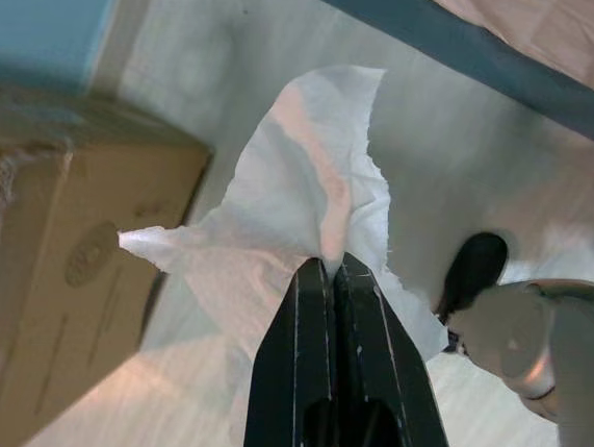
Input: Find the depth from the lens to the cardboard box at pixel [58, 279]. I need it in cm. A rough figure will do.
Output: 42 cm
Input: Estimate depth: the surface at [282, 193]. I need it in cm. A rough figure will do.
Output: 12 cm
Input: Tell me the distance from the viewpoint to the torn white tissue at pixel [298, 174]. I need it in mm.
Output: 121 mm
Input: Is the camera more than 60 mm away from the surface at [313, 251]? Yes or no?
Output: Yes
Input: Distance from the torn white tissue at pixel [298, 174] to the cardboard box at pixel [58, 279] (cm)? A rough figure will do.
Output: 39 cm
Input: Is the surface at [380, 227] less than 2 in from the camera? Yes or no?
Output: No
